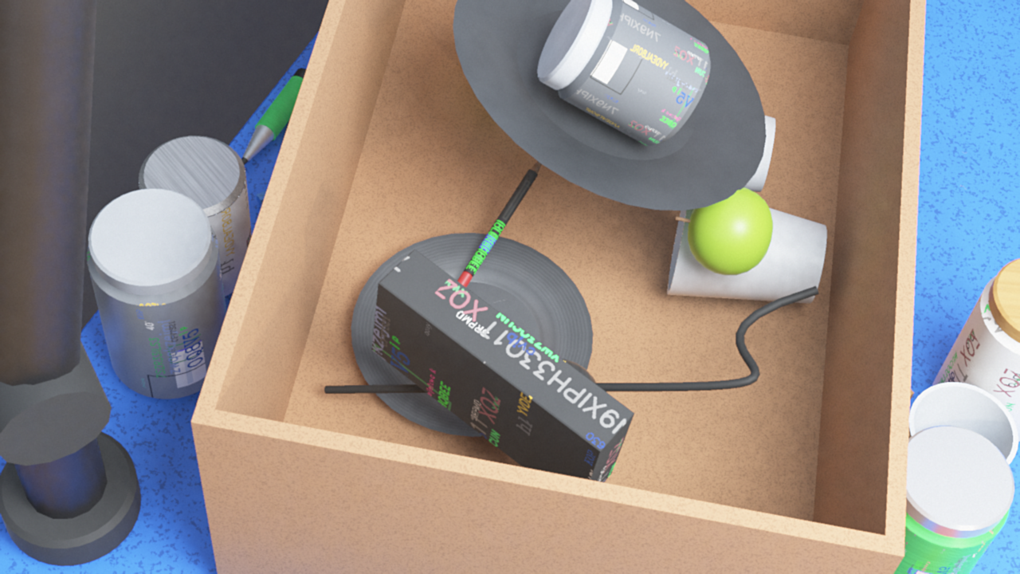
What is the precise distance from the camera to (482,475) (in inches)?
36.11

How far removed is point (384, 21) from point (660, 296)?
30.8cm

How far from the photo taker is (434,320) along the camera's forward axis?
1046 millimetres

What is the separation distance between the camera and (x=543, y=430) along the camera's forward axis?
1.040 meters

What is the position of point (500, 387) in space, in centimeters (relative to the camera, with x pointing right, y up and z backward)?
(-0.6, -6.3, -104.1)

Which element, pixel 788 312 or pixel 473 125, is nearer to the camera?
pixel 788 312

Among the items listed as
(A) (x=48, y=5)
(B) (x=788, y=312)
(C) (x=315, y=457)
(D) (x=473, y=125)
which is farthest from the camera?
(D) (x=473, y=125)

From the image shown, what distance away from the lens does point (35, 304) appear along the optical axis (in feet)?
2.933

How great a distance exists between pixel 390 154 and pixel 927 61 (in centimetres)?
47.2

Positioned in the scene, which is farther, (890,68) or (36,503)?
(890,68)

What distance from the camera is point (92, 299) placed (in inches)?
64.66

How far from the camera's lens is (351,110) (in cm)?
122.3

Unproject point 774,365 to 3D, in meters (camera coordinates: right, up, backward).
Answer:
(0.197, -0.058, -1.231)

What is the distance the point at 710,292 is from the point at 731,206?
0.332 feet

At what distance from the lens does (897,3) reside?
1204mm

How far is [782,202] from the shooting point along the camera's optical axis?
4.325 ft

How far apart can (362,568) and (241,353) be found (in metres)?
0.165
